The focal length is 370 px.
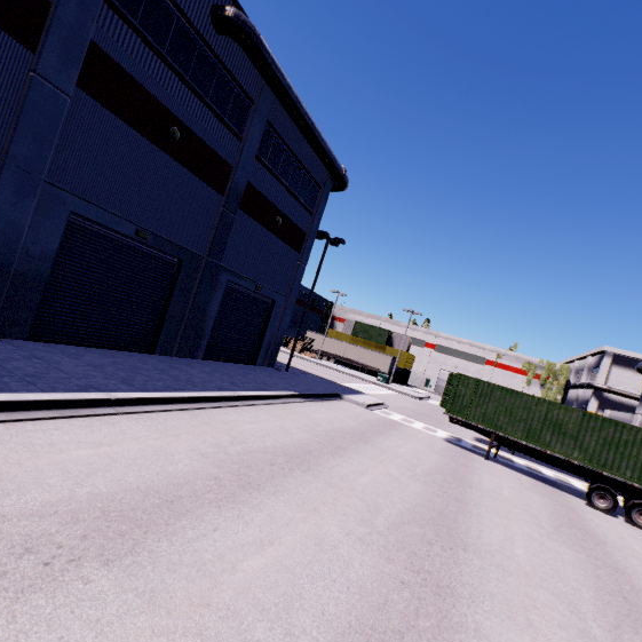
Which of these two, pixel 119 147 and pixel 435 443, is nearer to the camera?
pixel 119 147

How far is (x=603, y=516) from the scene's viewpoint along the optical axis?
13.0 meters

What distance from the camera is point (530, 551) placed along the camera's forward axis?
787 centimetres

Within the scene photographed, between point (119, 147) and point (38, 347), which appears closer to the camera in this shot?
point (38, 347)

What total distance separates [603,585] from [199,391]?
1152cm

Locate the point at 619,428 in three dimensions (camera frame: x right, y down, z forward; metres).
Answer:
(12.06, 4.37, 14.14)

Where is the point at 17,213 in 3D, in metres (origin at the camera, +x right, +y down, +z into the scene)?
(-8.64, -3.03, 10.95)

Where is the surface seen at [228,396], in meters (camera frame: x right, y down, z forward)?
(-3.23, 2.68, 12.84)

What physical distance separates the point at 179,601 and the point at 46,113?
13.0 metres

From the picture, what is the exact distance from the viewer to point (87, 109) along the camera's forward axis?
1208cm

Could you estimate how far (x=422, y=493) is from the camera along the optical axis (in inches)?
375

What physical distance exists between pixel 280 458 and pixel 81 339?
9691mm

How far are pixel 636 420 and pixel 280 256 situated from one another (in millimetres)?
31233

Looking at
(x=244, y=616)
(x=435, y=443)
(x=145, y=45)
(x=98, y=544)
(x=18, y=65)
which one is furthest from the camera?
(x=435, y=443)

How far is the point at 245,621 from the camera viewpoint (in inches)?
150

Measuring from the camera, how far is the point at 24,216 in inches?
437

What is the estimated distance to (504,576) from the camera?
20.9 feet

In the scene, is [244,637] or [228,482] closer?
[244,637]

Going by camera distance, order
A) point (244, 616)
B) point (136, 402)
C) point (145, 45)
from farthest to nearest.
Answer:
point (145, 45) → point (136, 402) → point (244, 616)

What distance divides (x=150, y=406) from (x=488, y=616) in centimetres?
860

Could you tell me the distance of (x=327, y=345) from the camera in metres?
59.8

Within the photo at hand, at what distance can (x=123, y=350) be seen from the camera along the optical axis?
51.0 feet

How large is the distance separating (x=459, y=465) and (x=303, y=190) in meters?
18.2
